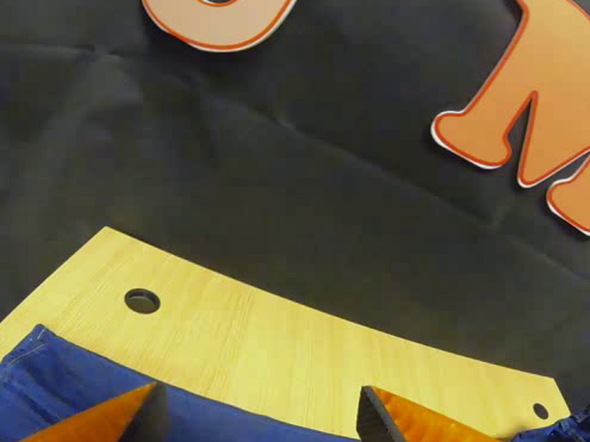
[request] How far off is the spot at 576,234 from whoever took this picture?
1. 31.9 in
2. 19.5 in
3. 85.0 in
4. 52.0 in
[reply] 2. 19.5 in
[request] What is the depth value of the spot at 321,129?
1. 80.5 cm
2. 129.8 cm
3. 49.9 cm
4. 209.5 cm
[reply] 3. 49.9 cm
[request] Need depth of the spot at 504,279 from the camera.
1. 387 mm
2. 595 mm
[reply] 2. 595 mm
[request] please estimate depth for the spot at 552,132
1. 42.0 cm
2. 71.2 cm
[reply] 1. 42.0 cm
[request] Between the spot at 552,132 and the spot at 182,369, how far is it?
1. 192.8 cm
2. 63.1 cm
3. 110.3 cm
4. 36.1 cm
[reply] 2. 63.1 cm
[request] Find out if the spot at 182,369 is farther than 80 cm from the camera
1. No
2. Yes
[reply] 1. No
